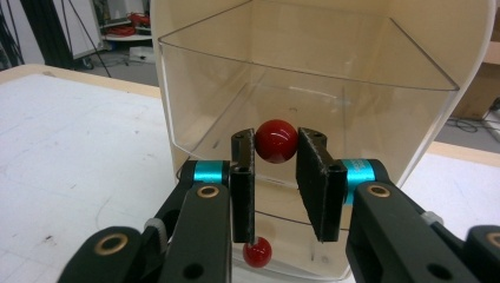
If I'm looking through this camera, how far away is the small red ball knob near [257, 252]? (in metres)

Around 0.146 metres.

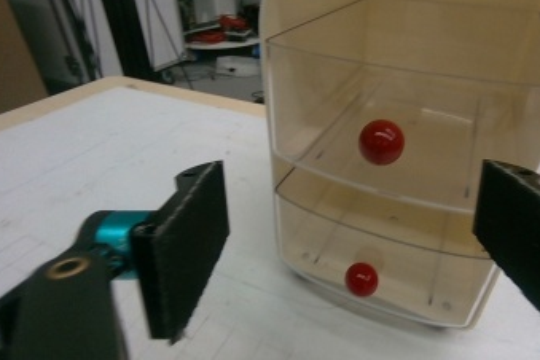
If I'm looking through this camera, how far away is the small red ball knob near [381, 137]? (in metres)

Around 0.134 metres.

